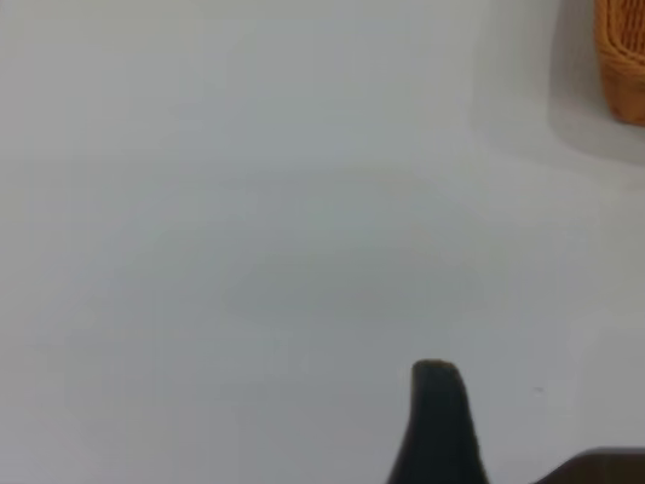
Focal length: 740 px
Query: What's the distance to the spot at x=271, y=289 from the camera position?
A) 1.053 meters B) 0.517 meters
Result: B)
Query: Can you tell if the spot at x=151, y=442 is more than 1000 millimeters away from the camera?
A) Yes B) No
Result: B)
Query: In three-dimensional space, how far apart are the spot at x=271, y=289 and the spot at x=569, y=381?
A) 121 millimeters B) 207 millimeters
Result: B)
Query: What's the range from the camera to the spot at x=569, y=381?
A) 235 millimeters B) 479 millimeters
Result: B)
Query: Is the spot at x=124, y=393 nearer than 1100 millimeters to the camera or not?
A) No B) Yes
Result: B)
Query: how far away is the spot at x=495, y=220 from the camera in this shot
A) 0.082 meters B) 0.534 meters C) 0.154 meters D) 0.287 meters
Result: B)
